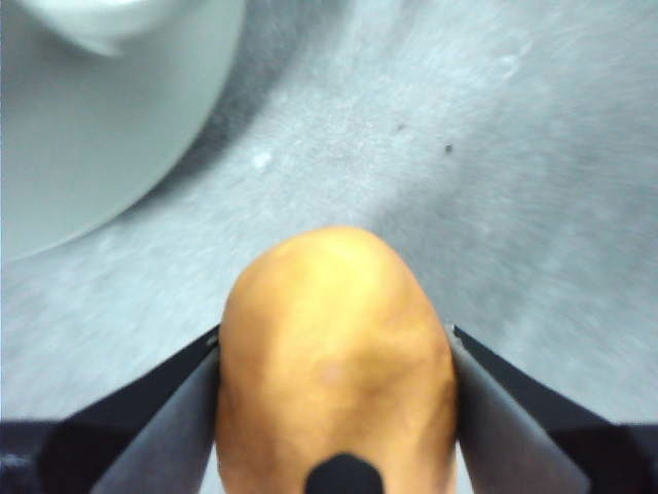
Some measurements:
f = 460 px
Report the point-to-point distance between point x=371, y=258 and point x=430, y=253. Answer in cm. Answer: Point x=430, y=253 lies at a distance from point x=371, y=258 of about 11.9cm.
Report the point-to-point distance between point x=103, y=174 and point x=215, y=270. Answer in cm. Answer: Point x=215, y=270 lies at a distance from point x=103, y=174 of about 6.9cm.
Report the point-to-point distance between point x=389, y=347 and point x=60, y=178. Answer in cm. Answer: Point x=60, y=178 lies at a distance from point x=389, y=347 of about 14.2cm.
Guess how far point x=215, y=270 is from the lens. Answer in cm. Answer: Looking through the camera, point x=215, y=270 is about 22.1cm away.
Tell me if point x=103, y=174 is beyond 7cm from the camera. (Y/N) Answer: Y
